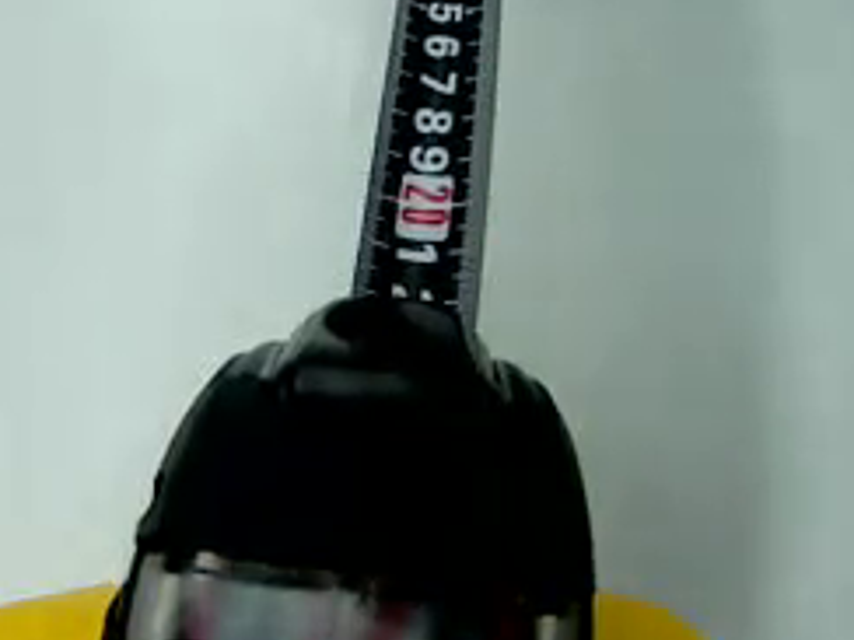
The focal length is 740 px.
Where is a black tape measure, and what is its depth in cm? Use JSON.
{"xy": [432, 148], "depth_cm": 15.0}
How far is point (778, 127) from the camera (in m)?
0.18
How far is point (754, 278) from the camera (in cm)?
16.3
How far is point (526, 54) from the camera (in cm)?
18.0
